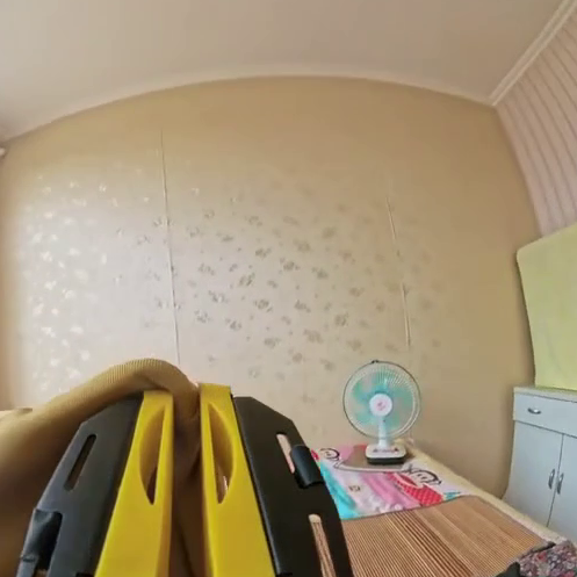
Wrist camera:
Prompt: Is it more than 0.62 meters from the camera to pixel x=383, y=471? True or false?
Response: True

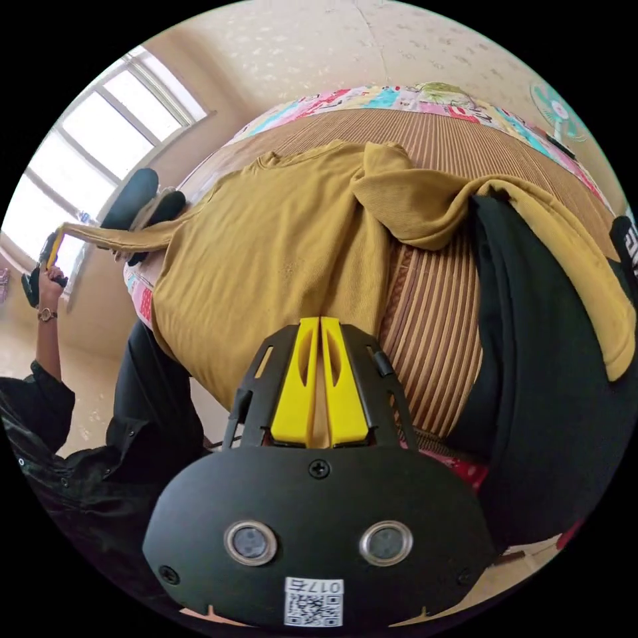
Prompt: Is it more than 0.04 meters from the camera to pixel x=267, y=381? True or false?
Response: True

